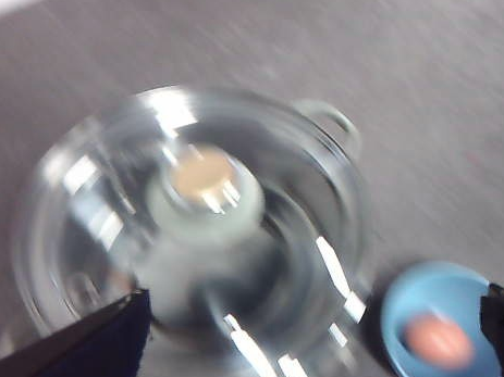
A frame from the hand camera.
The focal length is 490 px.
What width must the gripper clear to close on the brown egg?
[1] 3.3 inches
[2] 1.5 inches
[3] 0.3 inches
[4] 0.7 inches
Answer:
2
